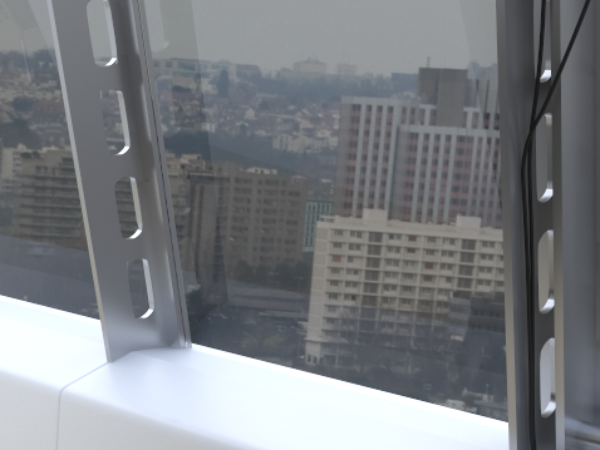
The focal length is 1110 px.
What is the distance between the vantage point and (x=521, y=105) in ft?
8.58

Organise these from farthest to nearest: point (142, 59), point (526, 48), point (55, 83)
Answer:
point (55, 83), point (142, 59), point (526, 48)

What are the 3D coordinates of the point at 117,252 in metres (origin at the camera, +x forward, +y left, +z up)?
(3.75, 0.62, -0.09)

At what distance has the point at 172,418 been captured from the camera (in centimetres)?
336

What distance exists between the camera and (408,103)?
10.2ft

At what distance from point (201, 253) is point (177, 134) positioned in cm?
42

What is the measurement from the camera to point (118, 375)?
12.1 feet

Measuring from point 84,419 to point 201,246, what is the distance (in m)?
0.70

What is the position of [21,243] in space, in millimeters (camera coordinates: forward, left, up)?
(4426, 1118, -75)

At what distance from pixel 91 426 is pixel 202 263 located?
2.21ft

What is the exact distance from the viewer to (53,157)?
4.13 m

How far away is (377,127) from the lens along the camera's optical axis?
10.4ft

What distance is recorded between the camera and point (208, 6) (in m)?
3.44

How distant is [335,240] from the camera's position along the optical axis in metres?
3.40

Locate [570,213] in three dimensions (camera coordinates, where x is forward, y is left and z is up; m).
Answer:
(2.70, -0.64, 0.03)

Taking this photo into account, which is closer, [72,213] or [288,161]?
[288,161]

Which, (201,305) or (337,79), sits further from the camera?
(201,305)

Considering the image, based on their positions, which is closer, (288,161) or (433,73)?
(433,73)

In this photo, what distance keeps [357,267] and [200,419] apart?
2.17 ft

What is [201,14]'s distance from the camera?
3.47m

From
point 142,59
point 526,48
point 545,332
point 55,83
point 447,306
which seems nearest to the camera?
point 526,48

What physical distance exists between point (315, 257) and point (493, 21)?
3.18ft

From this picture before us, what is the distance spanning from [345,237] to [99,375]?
991 mm
